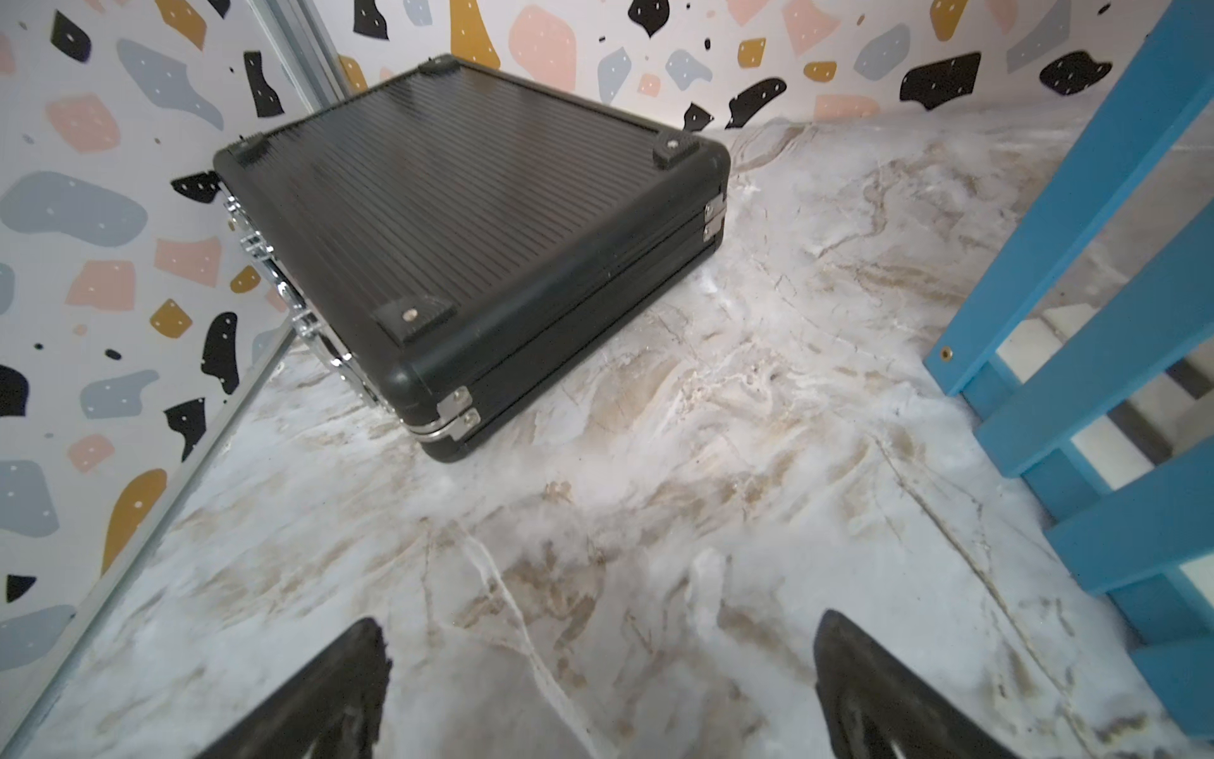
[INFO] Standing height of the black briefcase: 65mm
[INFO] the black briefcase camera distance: 201mm
